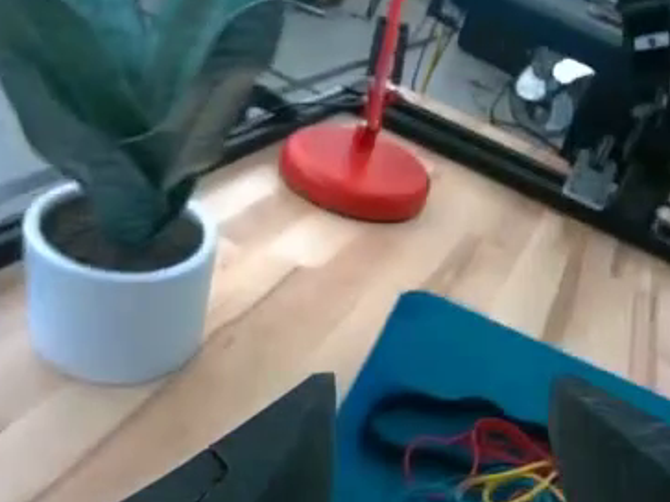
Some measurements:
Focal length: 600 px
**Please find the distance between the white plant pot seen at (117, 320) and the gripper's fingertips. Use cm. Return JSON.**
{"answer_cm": 24.4}

